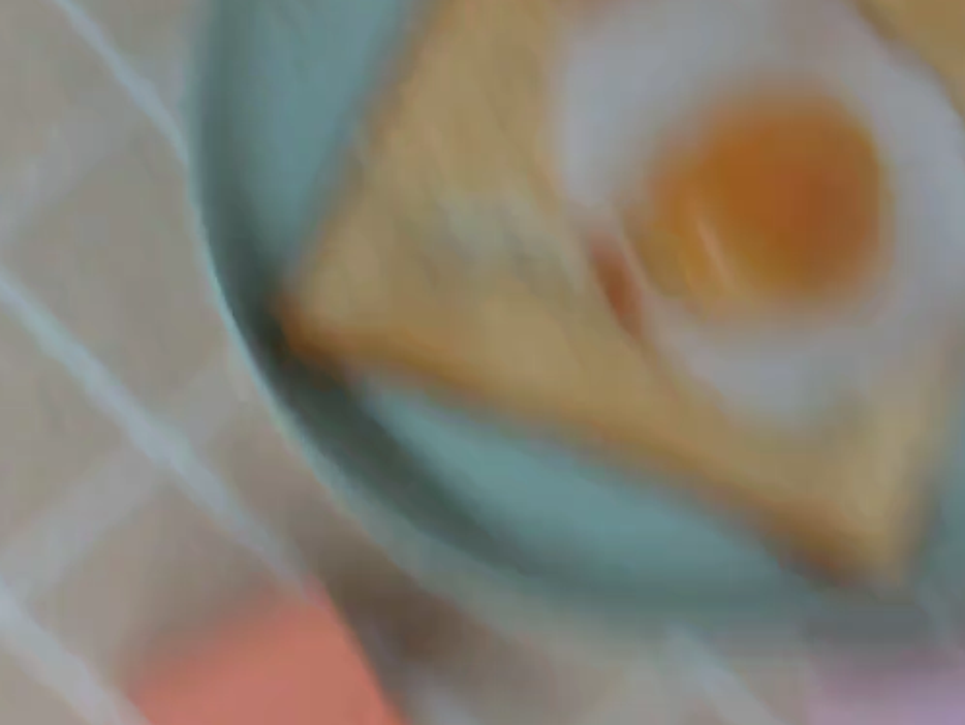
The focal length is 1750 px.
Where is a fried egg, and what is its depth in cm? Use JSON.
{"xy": [764, 144], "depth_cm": 29.3}
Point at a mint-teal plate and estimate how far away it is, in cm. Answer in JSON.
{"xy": [514, 522], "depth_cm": 30.4}
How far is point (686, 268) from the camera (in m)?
0.291
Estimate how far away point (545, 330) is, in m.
0.287
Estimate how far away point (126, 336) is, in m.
0.294
